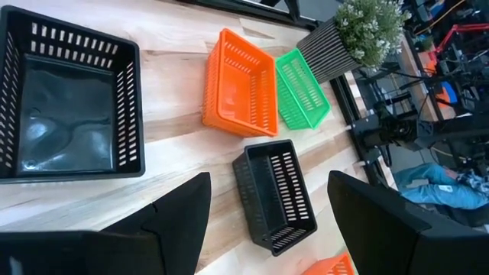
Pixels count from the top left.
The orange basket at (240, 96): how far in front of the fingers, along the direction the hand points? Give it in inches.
14.0 inches
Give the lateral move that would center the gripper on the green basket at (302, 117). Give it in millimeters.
Right: 98 millimeters
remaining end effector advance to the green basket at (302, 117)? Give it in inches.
14.8 inches
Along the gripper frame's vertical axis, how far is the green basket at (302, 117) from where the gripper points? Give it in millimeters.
Down: 69 millimeters
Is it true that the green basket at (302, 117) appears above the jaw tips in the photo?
Yes
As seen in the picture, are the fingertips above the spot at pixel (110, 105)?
No
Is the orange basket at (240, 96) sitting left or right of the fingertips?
Left
